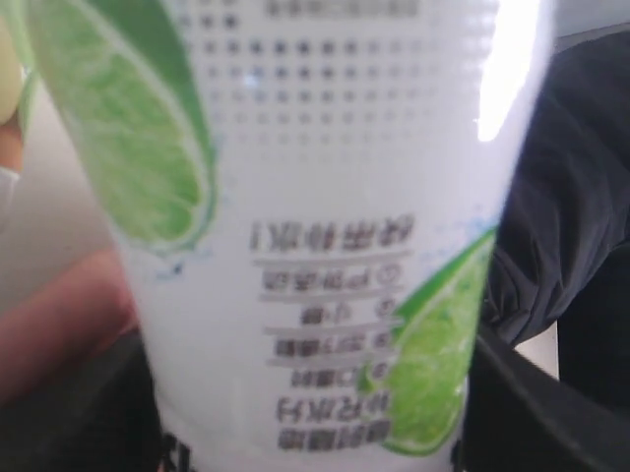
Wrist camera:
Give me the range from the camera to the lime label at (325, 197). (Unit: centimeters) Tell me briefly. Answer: Looks like 5.5cm.
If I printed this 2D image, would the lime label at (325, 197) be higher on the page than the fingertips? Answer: Yes.
